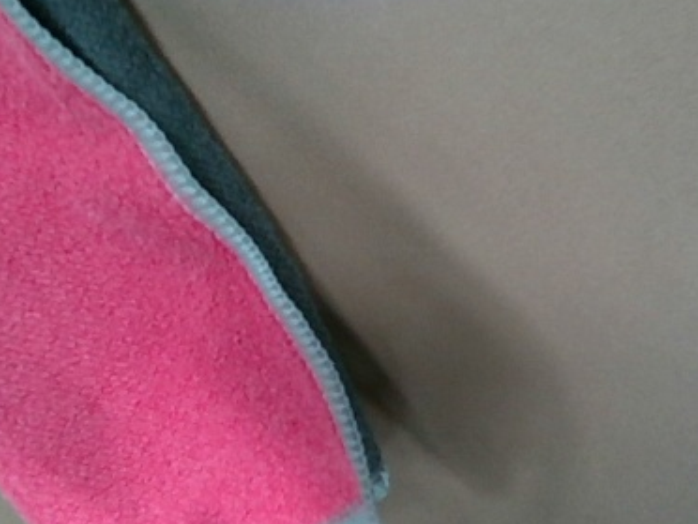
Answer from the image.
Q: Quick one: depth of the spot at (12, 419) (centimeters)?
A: 17.8 centimeters
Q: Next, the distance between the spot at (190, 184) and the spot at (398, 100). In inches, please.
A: 1.9 inches
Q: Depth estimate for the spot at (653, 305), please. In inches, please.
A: 6.2 inches
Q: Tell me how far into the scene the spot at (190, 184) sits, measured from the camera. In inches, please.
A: 5.9 inches
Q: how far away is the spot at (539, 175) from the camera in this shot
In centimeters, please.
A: 15.7 centimeters
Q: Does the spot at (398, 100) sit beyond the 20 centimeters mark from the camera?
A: No
